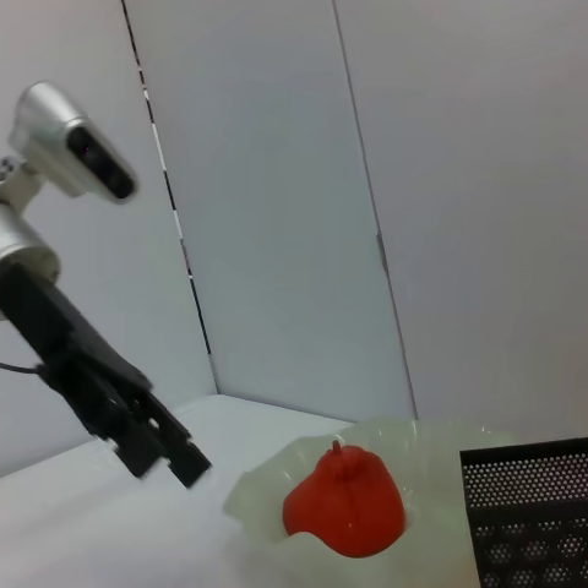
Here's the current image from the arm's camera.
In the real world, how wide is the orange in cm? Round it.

8cm

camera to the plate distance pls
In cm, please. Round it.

57cm

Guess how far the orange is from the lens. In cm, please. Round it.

53cm

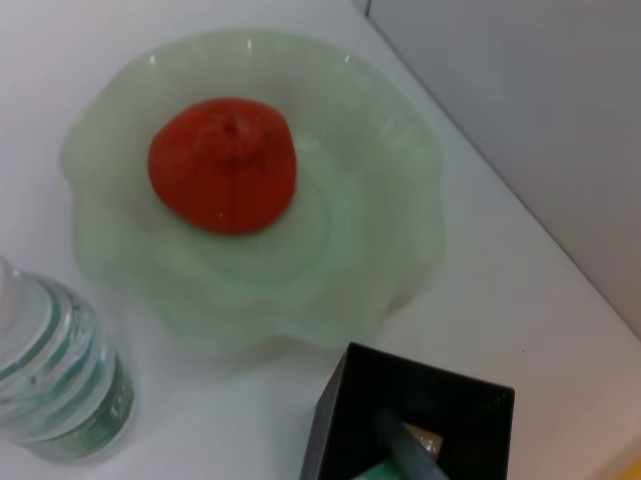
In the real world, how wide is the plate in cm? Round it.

22cm

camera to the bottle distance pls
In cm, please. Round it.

22cm

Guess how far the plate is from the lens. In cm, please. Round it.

40cm

